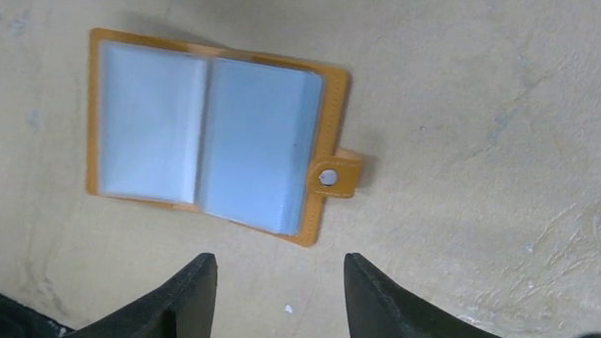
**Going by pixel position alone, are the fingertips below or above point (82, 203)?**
Below

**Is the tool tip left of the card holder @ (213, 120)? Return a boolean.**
False

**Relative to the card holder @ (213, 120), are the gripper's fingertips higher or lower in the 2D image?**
Lower

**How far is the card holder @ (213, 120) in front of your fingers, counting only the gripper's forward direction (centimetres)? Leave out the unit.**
12.2

